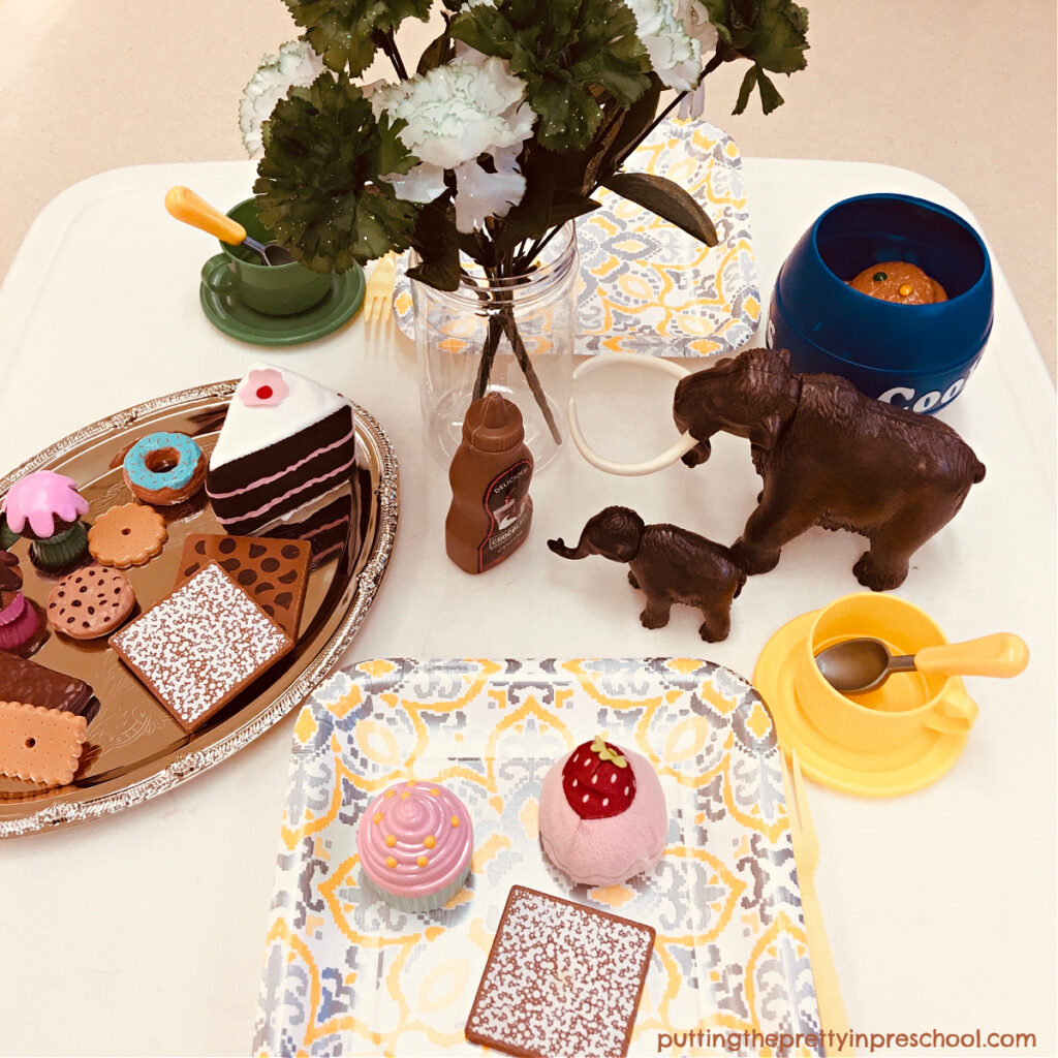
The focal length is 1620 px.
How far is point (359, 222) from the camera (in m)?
0.618
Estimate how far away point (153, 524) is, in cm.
80.9
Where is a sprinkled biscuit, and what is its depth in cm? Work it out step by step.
Location: (201, 647)
Opposite edges: (137, 674), (267, 615)
Span in pixels = sqrt((267 - 137)^2 + (674 - 615)^2) = 143 px
Physical span: about 6.7 cm
Distance = focal length * physical span / span in pixels = 1620 * 6.7 / 143 = 75.9 cm
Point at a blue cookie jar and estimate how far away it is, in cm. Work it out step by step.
Location: (872, 323)
Opposite edges: (781, 269), (990, 333)
Span in pixels = sqrt((990 - 781)^2 + (333 - 269)^2) = 219 px
Physical span: about 10.5 cm
Distance = focal length * physical span / span in pixels = 1620 * 10.5 / 219 = 77.7 cm
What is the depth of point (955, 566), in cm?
80.9
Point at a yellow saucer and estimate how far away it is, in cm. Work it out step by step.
Location: (836, 754)
Opposite edges: (755, 670), (927, 784)
Span in pixels = sqrt((927 - 755)^2 + (784 - 670)^2) = 206 px
Physical span: about 9.4 cm
Distance = focal length * physical span / span in pixels = 1620 * 9.4 / 206 = 73.9 cm
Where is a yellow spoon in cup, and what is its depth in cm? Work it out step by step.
Location: (942, 657)
Opposite edges: (818, 665), (1027, 653)
Span in pixels = sqrt((1027 - 818)^2 + (665 - 653)^2) = 209 px
Physical span: about 9.4 cm
Distance = focal length * physical span / span in pixels = 1620 * 9.4 / 209 = 72.9 cm
